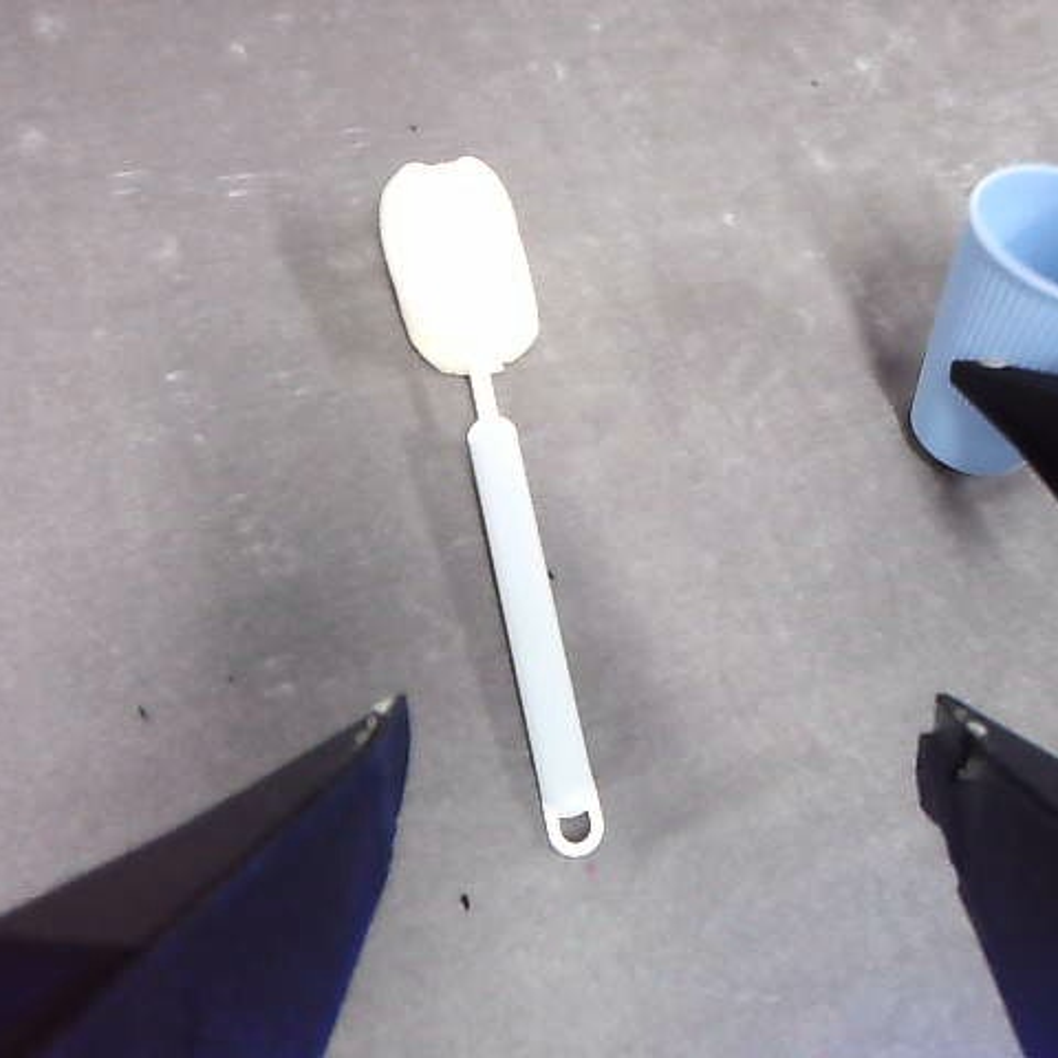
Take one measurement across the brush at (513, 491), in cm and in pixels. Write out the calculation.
True span ≈ 27.1 cm
Edge pixels: (432, 165), (601, 840)
Apparent span = √((601 - 432)² + (840 - 165)²) = 696 px
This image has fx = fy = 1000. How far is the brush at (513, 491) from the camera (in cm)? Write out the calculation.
Depth = focal length × true span / apparent span = 1000 × 27.1 / 696 = 38.9 cm
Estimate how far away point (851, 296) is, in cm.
50.1
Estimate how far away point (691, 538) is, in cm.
41.5
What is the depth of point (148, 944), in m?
0.067
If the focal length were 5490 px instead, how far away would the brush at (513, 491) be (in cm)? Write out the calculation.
Depth = focal length × true span / apparent span = 5490 × 27.1 / 696 = 213.8 cm
